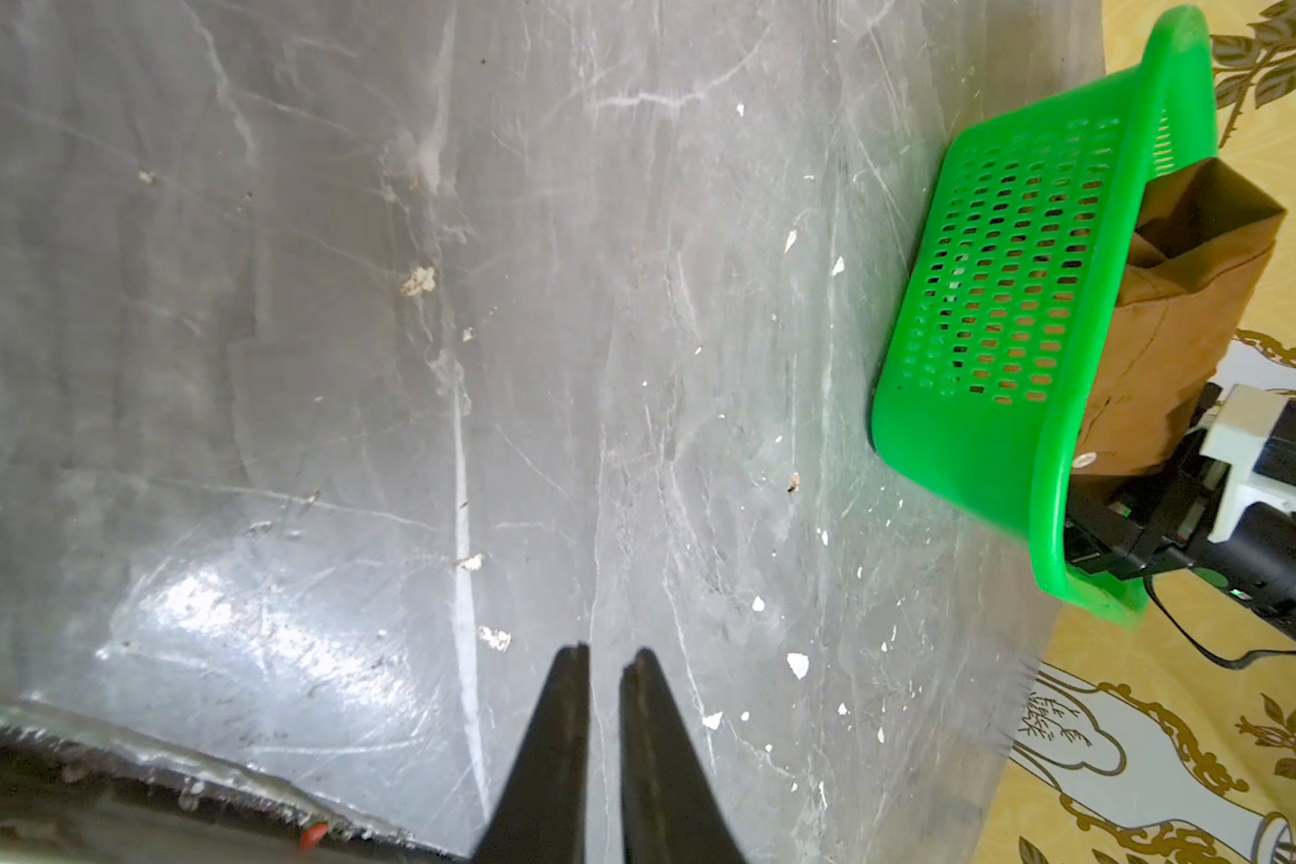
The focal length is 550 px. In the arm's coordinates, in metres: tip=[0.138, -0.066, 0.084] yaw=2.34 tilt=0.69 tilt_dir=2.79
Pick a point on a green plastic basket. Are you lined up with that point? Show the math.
Green plastic basket: at (1010, 299)
Spot straight below the gripper: (429, 512)
Gap right in the image ≈ 0.271 m
Gap up in the image ≈ 0.048 m
Image right, in the arm's axes = (cos(yaw), sin(yaw)) = (cos(2.34), sin(2.34)) = (-0.696, 0.718)
Image up, in the arm's axes = (-sin(yaw), cos(yaw)) = (-0.718, -0.696)
Move = gap right * image right + gap up * image up = 0.271 * (-0.696, 0.718) + 0.048 * (-0.718, -0.696) = (-0.223, 0.161) m
Target = tip + move = (0.138, -0.066) + (-0.223, 0.161) = (-0.085, 0.095) m
Length of the move = sqrt((-0.223)^2 + 0.161^2) = 0.275 m
Lined up (within 0.02 m)? 0.275 >= 0.02, so no
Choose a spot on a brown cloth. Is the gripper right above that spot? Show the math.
Brown cloth: at (1201, 249)
Spot straight below the gripper: (429, 512)
Gap right in the image ≈ 0.374 m
Gap up in the image ≈ 0.071 m
Image right, in the arm's axes = (cos(yaw), sin(yaw)) = (cos(2.34), sin(2.34)) = (-0.696, 0.718)
Image up, in the arm's axes = (-sin(yaw), cos(yaw)) = (-0.718, -0.696)
Move = gap right * image right + gap up * image up = 0.374 * (-0.696, 0.718) + 0.071 * (-0.718, -0.696) = (-0.311, 0.219) m
Target = tip + move = (0.138, -0.066) + (-0.311, 0.219) = (-0.173, 0.153) m
Length of the move = sqrt((-0.311)^2 + 0.219^2) = 0.380 m
Lined up (within 0.02 m)? 0.380 >= 0.02, so no
